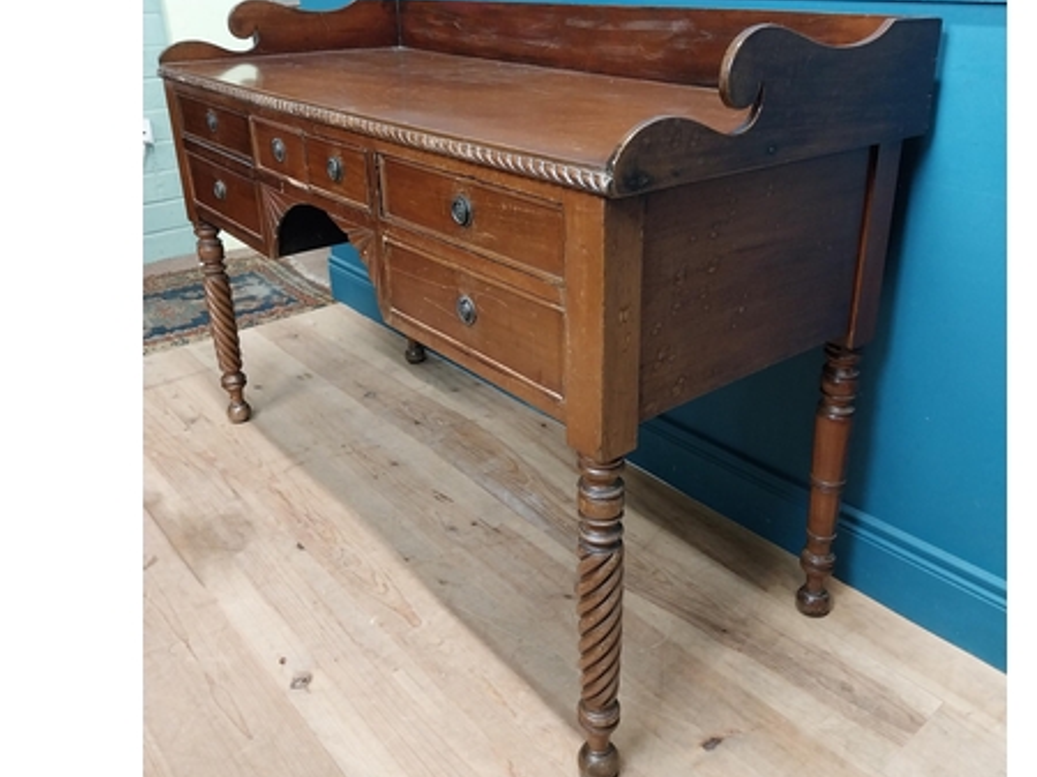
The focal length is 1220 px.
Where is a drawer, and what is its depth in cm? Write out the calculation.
Pixel: (478, 215)
Edge pixels: (383, 180), (563, 247)
Apparent size = √((563 - 383)² + (247 - 180)²) = 192 px
Actual size ≈ 29.5 cm
Depth = focal length · actual size / apparent size = 1220 · 29.5 / 192 = 187.4 cm
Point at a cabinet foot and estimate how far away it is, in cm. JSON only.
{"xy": [600, 614], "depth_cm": 193.7}
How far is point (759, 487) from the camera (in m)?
2.59
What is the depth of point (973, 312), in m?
2.14
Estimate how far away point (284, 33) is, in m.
2.88
